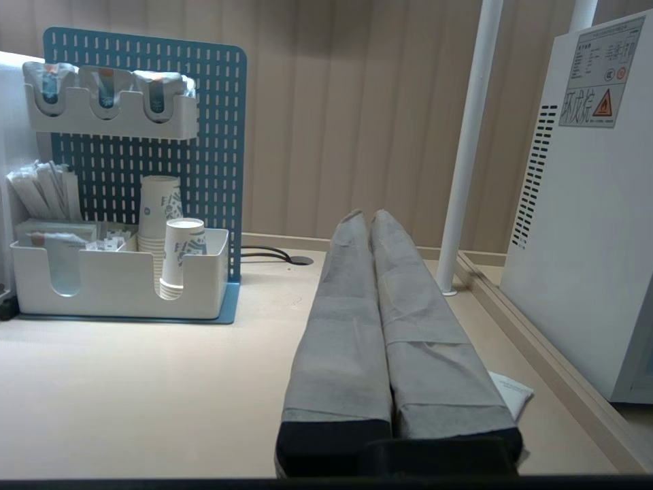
[request] How far away does the spot at pixel (635, 303) sit from the point where this was shot (metres)? Format: JSON
[reply] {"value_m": 0.493}
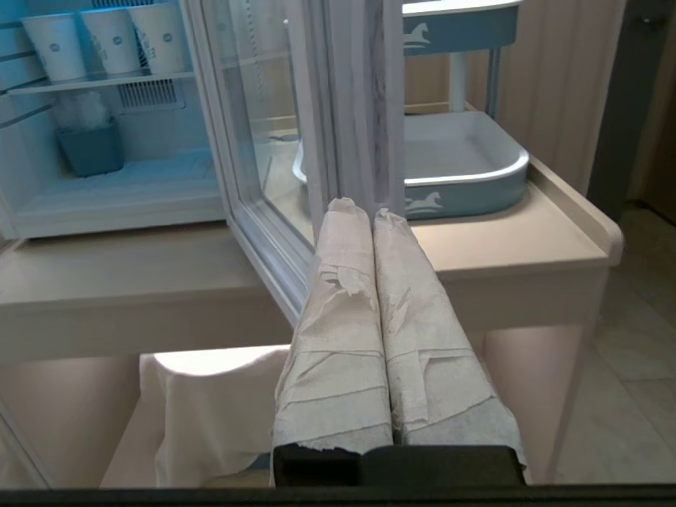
[request] How far away does the spot at pixel (458, 113) sit from the point where this was shot (metres)? Format: JSON
[reply] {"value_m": 0.921}
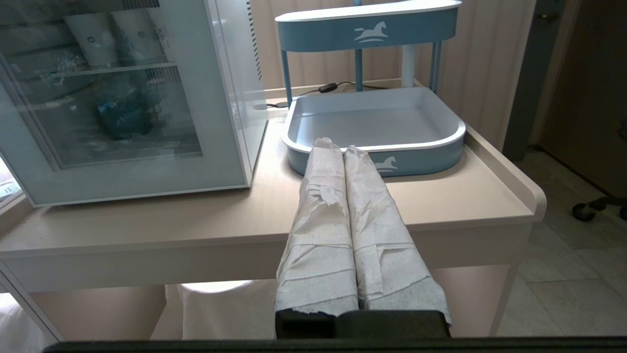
[request] How far away does the spot at pixel (491, 25) sit from the point where this was shot (metres)? Format: JSON
[reply] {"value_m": 0.959}
